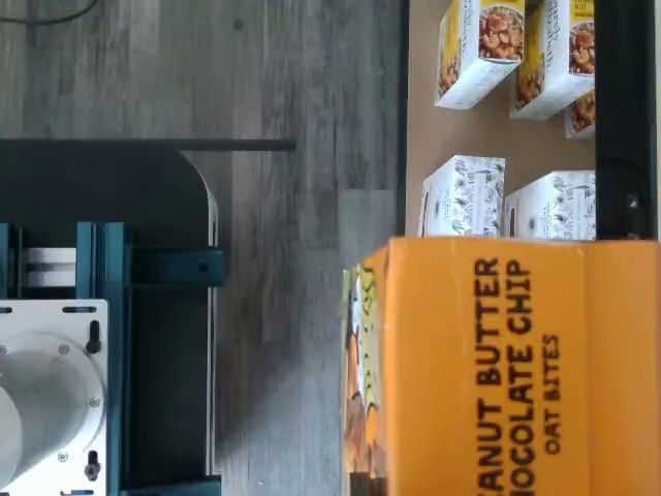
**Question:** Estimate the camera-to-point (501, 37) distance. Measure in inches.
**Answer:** 30.7

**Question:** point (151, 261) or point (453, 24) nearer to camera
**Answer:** point (151, 261)

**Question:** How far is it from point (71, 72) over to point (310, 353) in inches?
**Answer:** 23.3

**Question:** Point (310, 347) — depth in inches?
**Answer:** 39.6

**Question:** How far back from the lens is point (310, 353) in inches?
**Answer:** 39.6

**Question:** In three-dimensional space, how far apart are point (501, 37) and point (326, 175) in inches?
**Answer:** 14.2

